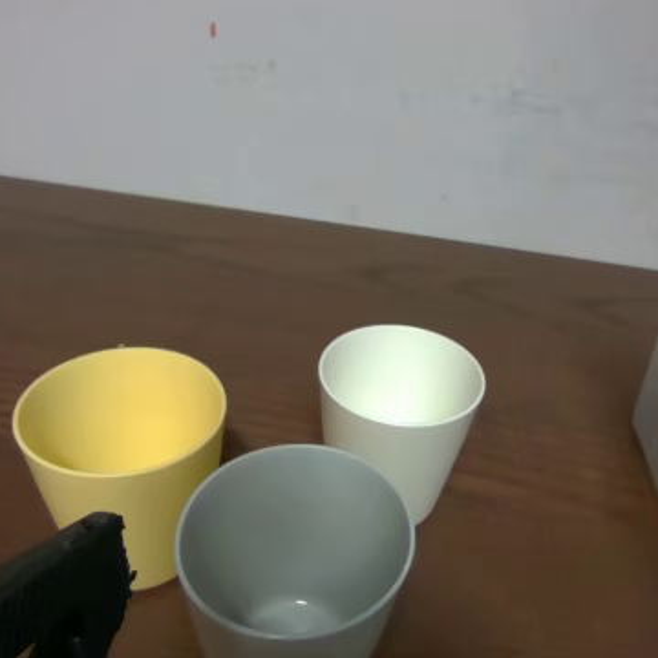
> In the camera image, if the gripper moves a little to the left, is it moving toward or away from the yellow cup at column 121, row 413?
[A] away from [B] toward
B
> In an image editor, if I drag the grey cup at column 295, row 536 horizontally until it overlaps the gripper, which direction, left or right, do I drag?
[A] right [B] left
A
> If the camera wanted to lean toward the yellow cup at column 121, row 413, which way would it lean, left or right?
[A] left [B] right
A
